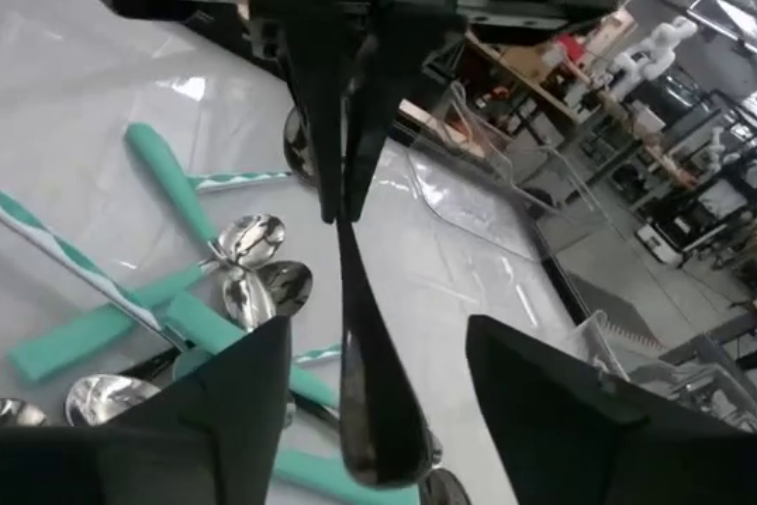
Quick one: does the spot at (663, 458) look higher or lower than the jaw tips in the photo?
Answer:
lower
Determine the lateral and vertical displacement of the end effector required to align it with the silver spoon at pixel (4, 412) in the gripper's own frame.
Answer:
left by 0.133 meters; down by 0.058 meters
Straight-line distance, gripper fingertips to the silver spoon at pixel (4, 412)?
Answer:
0.150 meters
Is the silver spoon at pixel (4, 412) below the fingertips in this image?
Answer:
yes
